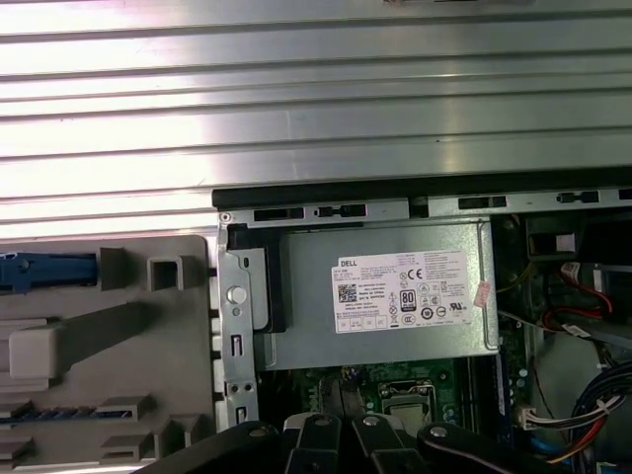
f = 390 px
lens-to-spot at pixel [610, 125] distance	39 centimeters
depth offset the spot at pixel [559, 381] relative to the spot at pixel [104, 331]	7 centimeters
straight-line distance the spot at pixel [559, 381] to the spot at pixel [104, 331]	40 centimeters
